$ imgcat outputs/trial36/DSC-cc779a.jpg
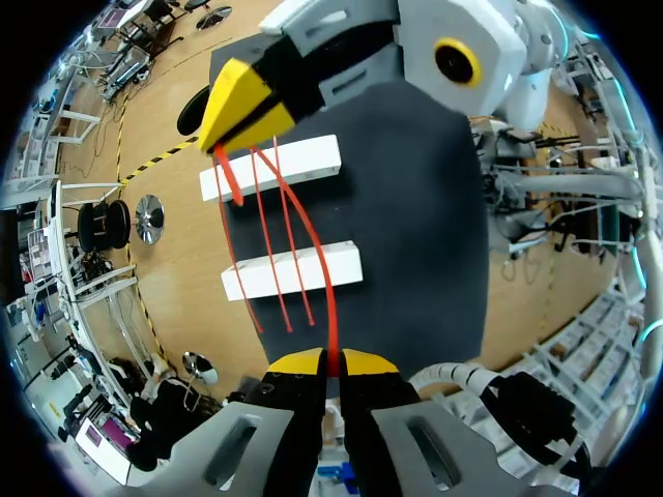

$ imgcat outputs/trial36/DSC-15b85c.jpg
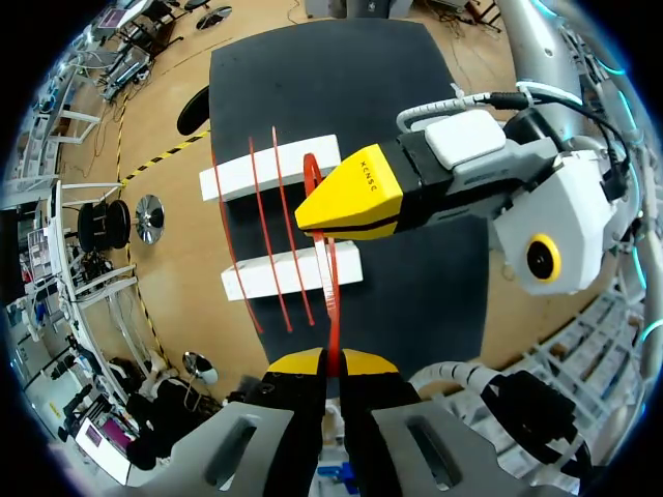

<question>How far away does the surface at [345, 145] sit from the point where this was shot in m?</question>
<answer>0.46</answer>
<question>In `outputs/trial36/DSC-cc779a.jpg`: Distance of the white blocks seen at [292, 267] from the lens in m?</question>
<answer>0.41</answer>
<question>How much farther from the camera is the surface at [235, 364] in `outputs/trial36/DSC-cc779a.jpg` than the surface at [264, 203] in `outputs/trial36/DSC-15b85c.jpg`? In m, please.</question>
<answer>0.99</answer>
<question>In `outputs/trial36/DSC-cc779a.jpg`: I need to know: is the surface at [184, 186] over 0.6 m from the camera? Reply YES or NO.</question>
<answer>YES</answer>
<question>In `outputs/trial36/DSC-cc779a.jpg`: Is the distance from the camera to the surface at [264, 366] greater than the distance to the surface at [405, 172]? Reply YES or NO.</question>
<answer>YES</answer>
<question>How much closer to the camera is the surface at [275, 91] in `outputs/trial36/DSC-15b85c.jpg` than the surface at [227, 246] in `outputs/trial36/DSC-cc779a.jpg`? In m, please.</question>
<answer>0.84</answer>
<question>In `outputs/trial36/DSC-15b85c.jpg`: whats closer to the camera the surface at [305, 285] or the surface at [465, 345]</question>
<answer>surface at [305, 285]</answer>
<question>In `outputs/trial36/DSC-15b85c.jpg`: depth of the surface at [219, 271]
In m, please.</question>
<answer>1.30</answer>
